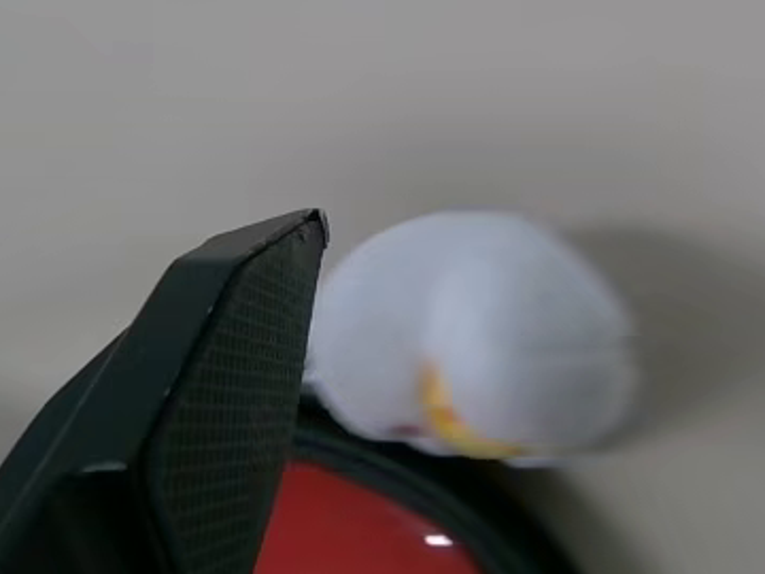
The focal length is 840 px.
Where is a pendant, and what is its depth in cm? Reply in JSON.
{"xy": [468, 336], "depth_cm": 16.1}
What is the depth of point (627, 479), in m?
0.183
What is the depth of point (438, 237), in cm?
17.8
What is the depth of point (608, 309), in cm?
17.3
